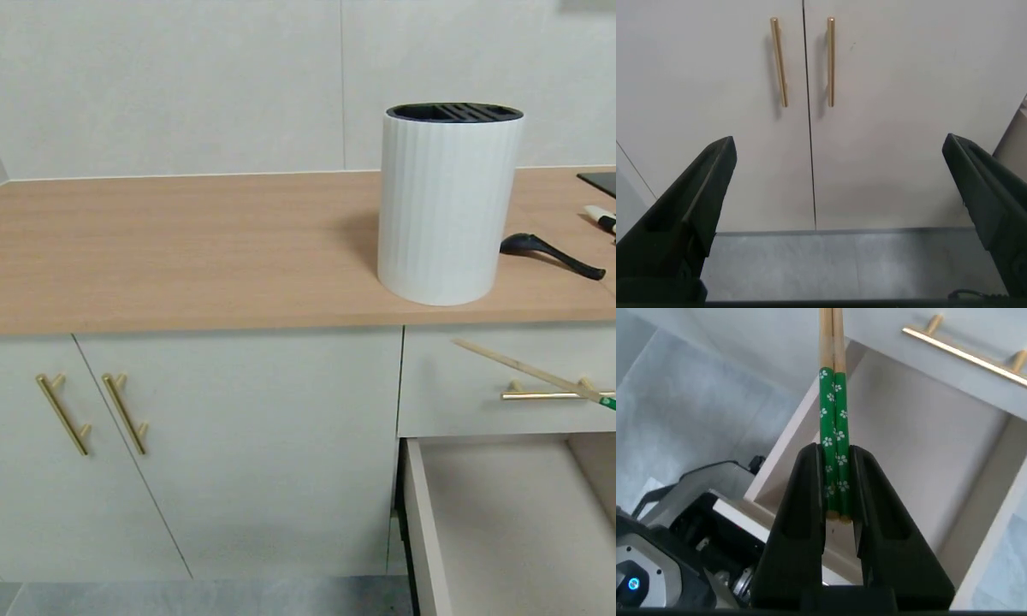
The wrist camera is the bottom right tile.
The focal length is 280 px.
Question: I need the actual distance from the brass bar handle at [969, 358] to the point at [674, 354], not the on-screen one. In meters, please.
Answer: 1.065 meters.

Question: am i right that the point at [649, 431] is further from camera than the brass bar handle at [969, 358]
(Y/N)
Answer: Y.

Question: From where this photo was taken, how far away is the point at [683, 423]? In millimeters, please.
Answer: 998 millimeters.

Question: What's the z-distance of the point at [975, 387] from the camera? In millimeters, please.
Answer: 350 millimeters.

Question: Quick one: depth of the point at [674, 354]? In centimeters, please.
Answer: 103.3 centimeters.

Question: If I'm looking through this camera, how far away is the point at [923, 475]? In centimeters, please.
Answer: 55.7 centimeters.

